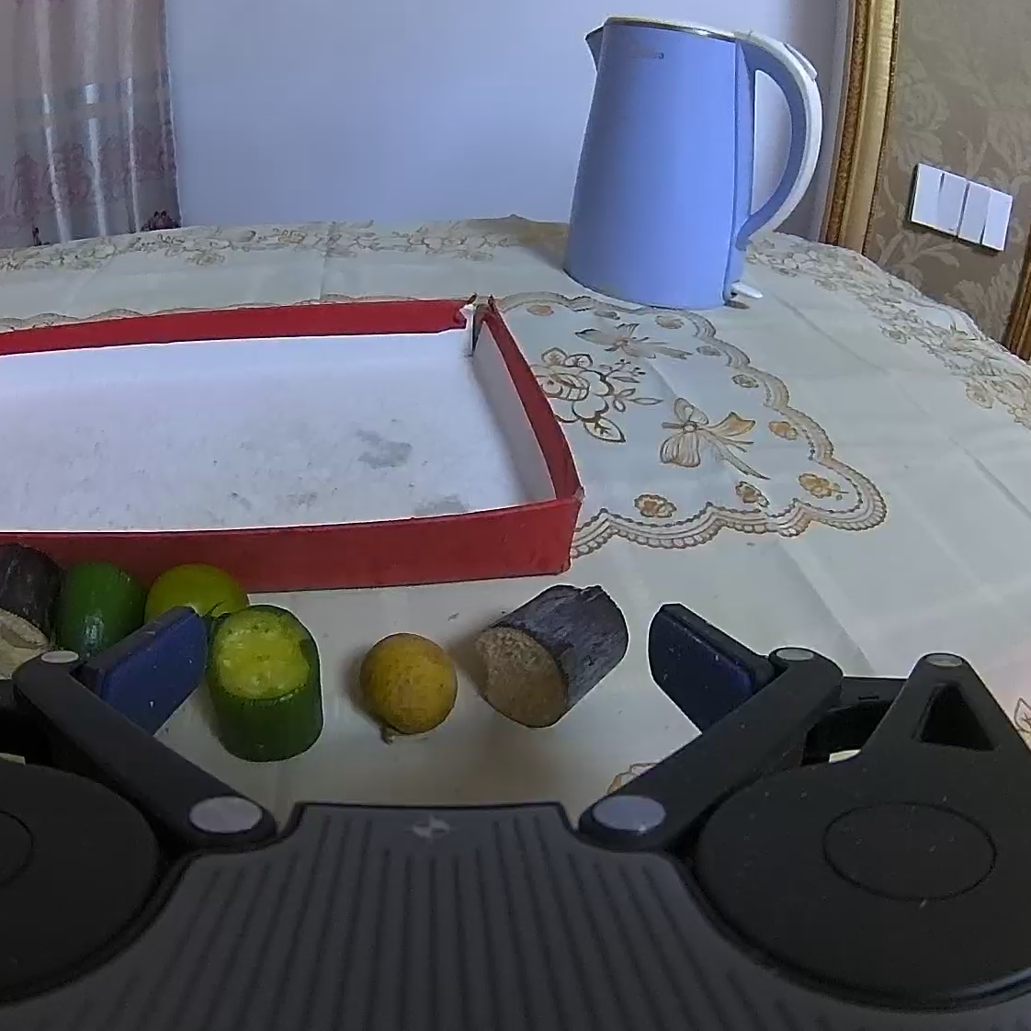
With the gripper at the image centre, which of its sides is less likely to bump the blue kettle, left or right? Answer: left
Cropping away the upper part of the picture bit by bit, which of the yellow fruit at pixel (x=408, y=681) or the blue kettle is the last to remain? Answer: the yellow fruit
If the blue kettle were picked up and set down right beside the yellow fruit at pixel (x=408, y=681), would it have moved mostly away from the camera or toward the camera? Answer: toward the camera
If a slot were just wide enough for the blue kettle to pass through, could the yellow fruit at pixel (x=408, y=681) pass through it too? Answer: yes
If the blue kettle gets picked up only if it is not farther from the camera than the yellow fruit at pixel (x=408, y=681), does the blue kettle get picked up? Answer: no
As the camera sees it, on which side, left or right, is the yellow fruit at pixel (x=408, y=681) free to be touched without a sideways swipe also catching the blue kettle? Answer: left
